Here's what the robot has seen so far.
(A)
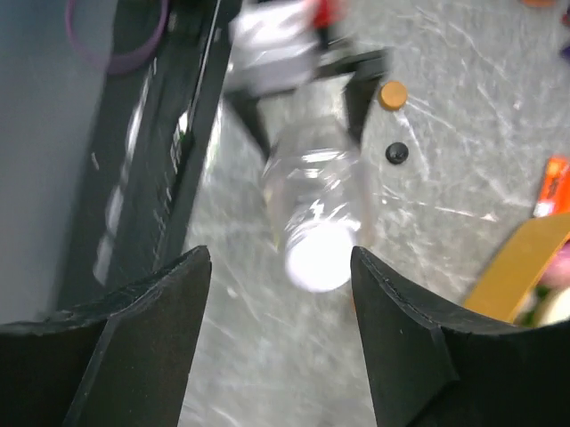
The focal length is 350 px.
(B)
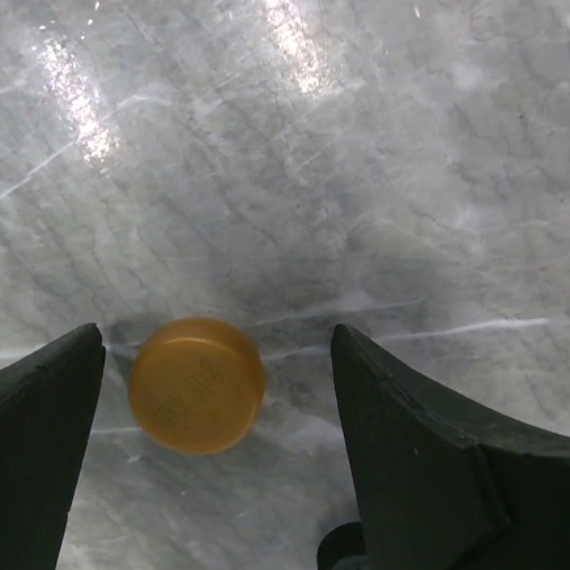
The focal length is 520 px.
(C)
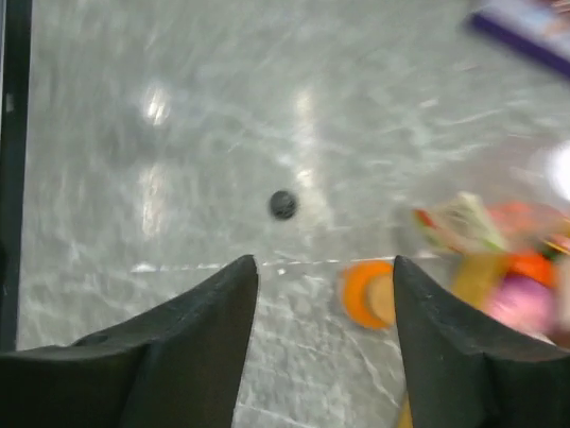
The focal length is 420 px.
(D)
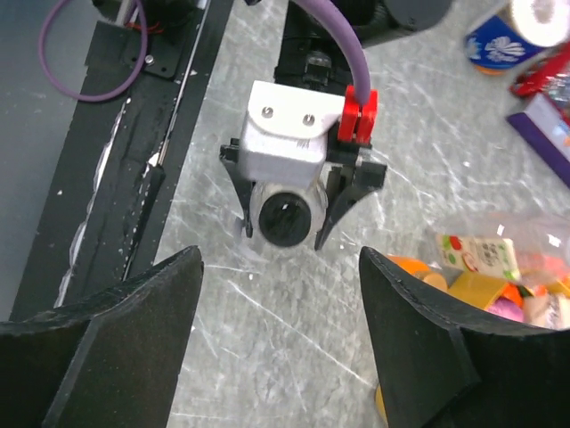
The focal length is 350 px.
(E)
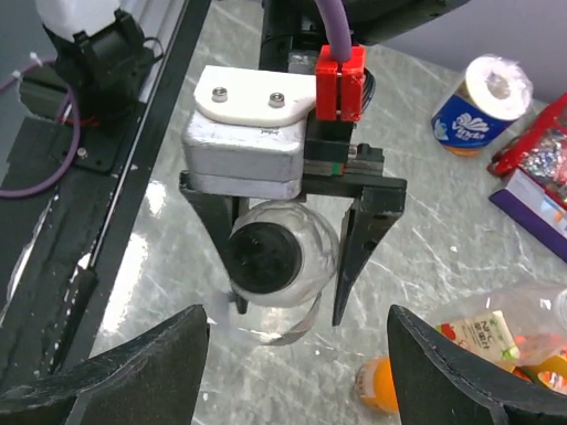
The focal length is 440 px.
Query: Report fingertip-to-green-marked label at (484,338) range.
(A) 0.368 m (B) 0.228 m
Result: A
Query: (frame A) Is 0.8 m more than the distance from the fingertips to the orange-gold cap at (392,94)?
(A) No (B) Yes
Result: B
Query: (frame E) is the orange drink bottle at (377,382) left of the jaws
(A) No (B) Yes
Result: A
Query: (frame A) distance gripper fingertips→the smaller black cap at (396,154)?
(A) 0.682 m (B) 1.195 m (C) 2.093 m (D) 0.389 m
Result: D
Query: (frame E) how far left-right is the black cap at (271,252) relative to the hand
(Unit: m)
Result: left: 0.011 m
